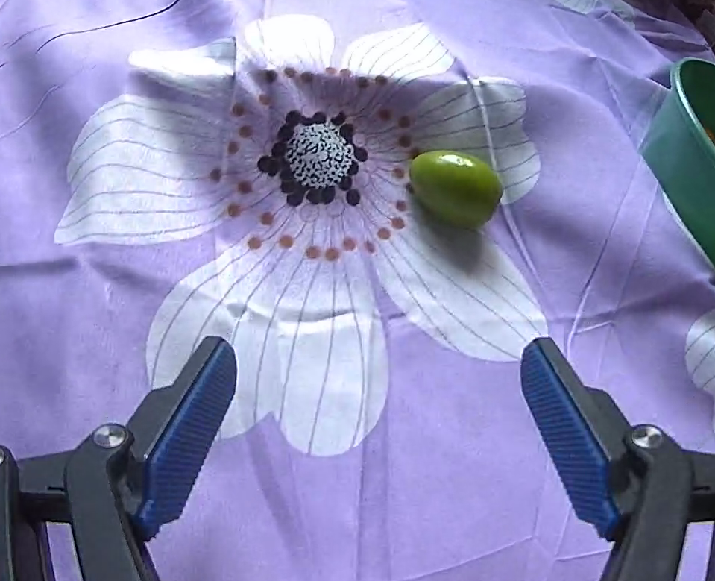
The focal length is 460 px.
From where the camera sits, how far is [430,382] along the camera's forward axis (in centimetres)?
17.1

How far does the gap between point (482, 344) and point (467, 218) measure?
0.183 feet

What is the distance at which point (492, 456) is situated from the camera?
15.7 centimetres

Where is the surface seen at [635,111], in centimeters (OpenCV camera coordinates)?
(21.1, -13.0, 28.1)

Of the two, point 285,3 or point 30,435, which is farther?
point 285,3

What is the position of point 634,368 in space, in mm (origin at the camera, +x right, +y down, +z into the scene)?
(126, 40, 181)

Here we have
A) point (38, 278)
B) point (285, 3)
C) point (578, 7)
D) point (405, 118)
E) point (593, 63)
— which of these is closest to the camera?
point (38, 278)

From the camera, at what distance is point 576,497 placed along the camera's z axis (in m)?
0.08

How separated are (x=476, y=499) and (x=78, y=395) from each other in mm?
136

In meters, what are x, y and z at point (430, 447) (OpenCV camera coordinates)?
(0.026, 0.057, 0.158)

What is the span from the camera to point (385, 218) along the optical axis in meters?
0.20

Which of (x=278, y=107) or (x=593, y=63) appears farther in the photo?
(x=593, y=63)

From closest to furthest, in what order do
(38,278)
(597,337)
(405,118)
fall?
(38,278)
(597,337)
(405,118)

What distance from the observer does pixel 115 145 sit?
163 mm

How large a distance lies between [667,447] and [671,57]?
1.621ft

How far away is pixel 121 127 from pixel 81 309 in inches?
3.31

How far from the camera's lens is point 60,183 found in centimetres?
16.1

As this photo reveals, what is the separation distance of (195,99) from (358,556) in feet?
0.64

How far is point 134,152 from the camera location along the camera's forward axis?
6.59 inches

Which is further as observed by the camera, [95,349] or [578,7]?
[578,7]

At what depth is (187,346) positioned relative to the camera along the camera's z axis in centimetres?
15.4

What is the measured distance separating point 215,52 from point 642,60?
366mm

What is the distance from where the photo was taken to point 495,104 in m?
0.22
